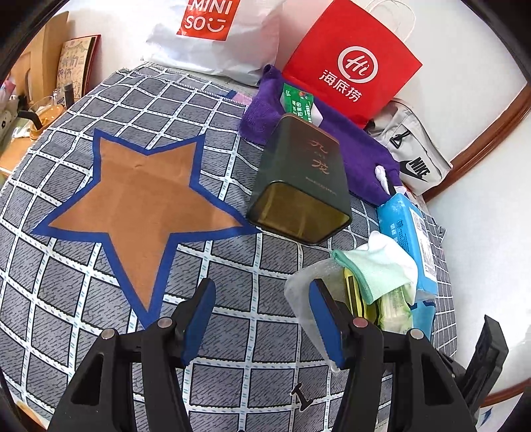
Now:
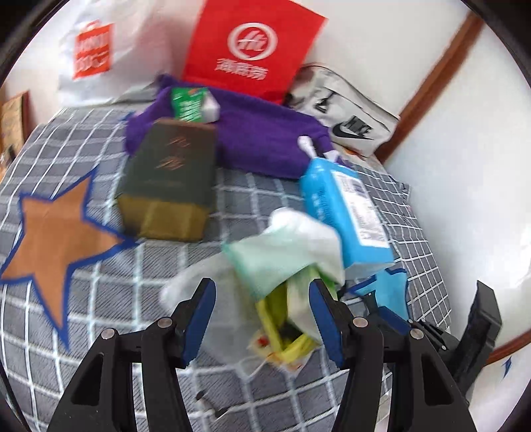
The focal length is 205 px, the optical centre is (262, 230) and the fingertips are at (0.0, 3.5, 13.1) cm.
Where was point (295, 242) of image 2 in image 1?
[394, 264]
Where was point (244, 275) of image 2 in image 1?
[361, 283]
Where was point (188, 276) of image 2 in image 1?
[307, 274]
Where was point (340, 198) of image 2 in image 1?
[415, 233]
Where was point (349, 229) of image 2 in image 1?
[418, 261]
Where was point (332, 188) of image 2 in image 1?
[410, 224]
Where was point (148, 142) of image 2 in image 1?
[289, 134]
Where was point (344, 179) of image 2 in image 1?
[416, 218]
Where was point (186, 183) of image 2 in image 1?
[334, 189]
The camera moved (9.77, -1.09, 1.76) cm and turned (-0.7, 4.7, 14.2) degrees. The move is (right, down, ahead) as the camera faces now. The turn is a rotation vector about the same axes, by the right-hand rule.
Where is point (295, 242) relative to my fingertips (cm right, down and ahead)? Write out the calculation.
Same point in image 1: (394, 264)
Lens distortion: too large to triangulate
Depth ≈ 17.1 cm
Right of the camera = (x - centre x) * depth / focal length = (295 - 262) * 17.1 / 205 = 2.8 cm
Down from the camera = (y - centre y) * depth / focal length = (242 - 230) * 17.1 / 205 = 1.0 cm
Offset = (right, down, depth) - fingertips = (2.8, 1.0, 17.1) - (0.0, 3.5, 13.1) = (2.8, -2.5, 4.0) cm
Is that point where the fingertips would close? no
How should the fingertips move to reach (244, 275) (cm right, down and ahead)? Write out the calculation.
Same point in image 1: (361, 283)
Lens distortion: too large to triangulate
Depth ≈ 14.9 cm
Right of the camera = (x - centre x) * depth / focal length = (244 - 262) * 14.9 / 205 = -1.3 cm
Down from the camera = (y - centre y) * depth / focal length = (275 - 230) * 14.9 / 205 = 3.3 cm
Offset = (right, down, depth) - fingertips = (-1.3, 3.3, 14.9) - (0.0, 3.5, 13.1) = (-1.3, -0.2, 1.8) cm
Is that point where the fingertips would close? no
